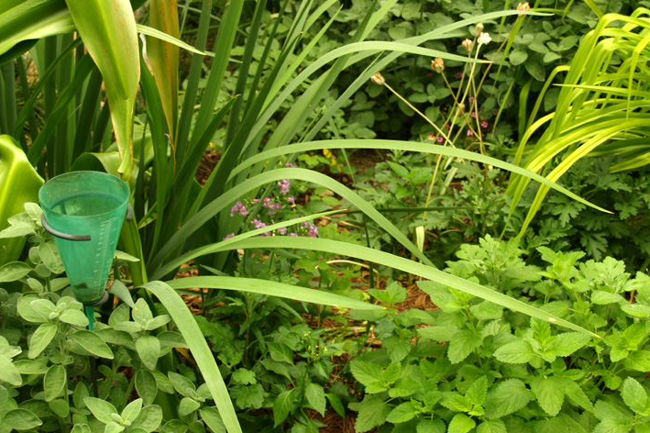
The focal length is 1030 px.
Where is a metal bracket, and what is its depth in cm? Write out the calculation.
Pixel: (62, 235)
Edge pixels: (40, 220), (89, 240)
Apparent size = sqrt((89 - 40)^2 + (240 - 220)^2) = 53 px
True size ≈ 6.8 cm
Depth = focal length * true size / apparent size = 1030 * 6.8 / 53 = 132.2 cm
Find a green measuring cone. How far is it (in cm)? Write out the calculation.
Pixel: (85, 227)
Edge pixels: (82, 172), (91, 320)
Apparent size = sqrt((91 - 82)^2 + (320 - 172)^2) = 148 px
True size ≈ 20.2 cm
Depth = focal length * true size / apparent size = 1030 * 20.2 / 148 = 140.6 cm
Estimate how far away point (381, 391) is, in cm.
190.0
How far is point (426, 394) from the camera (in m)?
1.846
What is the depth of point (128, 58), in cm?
142.1
